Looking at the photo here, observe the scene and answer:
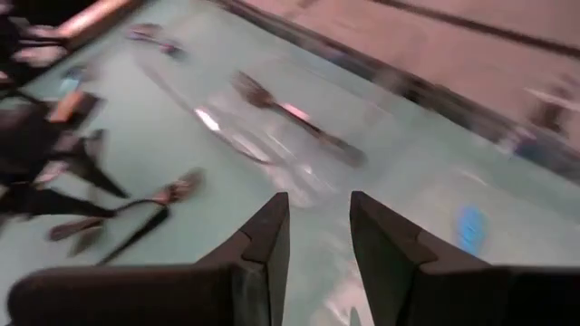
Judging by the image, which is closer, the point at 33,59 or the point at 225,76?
the point at 225,76

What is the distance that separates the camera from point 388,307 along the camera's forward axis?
7.5cm

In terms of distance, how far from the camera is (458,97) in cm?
29.2

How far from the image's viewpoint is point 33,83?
575 mm

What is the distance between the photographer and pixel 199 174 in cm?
34.5

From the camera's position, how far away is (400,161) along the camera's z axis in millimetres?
286

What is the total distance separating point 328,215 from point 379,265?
0.651 ft

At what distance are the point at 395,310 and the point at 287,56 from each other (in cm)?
39.6

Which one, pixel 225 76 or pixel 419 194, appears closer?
pixel 419 194

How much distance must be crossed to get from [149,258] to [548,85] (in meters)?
0.425

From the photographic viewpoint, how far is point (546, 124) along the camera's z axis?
0.834 feet

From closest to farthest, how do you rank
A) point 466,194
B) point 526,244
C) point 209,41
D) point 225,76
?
point 526,244 → point 466,194 → point 225,76 → point 209,41

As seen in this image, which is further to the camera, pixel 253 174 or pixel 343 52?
pixel 343 52

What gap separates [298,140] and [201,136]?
0.133 metres

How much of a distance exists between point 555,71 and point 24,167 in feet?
1.653

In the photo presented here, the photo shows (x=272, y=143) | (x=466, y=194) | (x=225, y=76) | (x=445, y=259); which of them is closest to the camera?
(x=445, y=259)

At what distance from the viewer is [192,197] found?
1.081 feet

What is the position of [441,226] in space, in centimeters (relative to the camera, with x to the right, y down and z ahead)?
(12.7, 5.3, 24.5)

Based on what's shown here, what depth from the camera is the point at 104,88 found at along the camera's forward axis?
0.507m

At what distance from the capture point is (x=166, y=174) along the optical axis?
0.360m

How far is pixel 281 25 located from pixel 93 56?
400mm

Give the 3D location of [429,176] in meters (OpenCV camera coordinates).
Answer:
(0.128, 0.011, 0.271)

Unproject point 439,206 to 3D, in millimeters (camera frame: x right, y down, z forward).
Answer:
(129, 37, 253)
